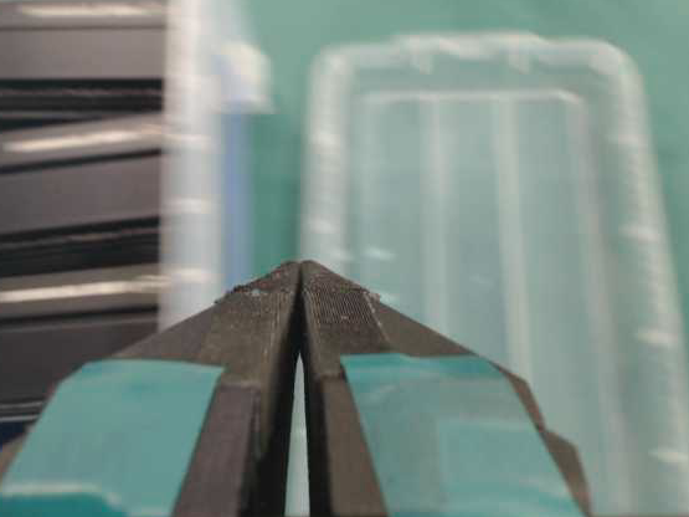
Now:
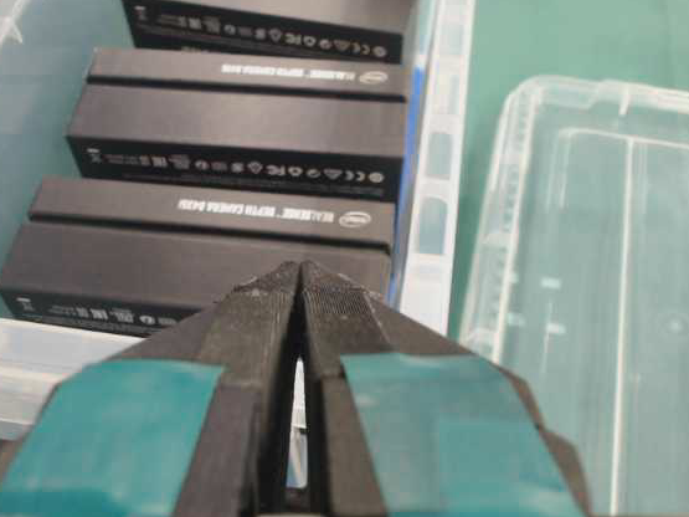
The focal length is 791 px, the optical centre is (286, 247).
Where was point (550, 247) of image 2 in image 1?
[372, 221]
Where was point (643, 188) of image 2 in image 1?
[452, 145]
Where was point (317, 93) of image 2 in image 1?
[109, 159]
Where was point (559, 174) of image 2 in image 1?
[376, 145]
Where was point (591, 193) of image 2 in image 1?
[406, 159]
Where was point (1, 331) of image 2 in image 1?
out of view
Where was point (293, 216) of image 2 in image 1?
[99, 291]
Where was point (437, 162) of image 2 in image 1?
[191, 249]
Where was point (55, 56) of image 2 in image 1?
out of view
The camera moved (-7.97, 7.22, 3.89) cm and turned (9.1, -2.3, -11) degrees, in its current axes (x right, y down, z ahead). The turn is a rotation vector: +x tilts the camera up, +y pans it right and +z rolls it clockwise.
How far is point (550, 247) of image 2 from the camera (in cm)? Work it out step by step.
Match in image 1: (372, 221)
Lens distortion: small
Corrected for the turn = (372, 221) rotated by (-9.1, 2.3, 11) degrees = (396, 367)
Parallax in x = 396 − 550 = -154 px
Pixels from centre = 396 − 286 = 110 px
Depth = (focal length × move right − pixels from centre × move ahead) ÷ parallax = (791 × (-7.97) − 110 × 3.89) ÷ (-154) = (-6304.27 − 427.9) ÷ (-154) = -6732.17 ÷ (-154) = 43.7 cm
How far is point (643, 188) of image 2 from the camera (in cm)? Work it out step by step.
Match in image 1: (452, 145)
Lens distortion: small
Corrected for the turn = (452, 145) rotated by (-9.1, 2.3, 11) degrees = (489, 307)
Parallax in x = 489 − 643 = -154 px
Pixels from centre = 489 − 286 = 203 px
Depth = (focal length × move right − pixels from centre × move ahead) ÷ parallax = (791 × (-7.97) − 203 × 3.89) ÷ (-154) = (-6304.27 − 789.67) ÷ (-154) = -7093.94 ÷ (-154) = 46.1 cm
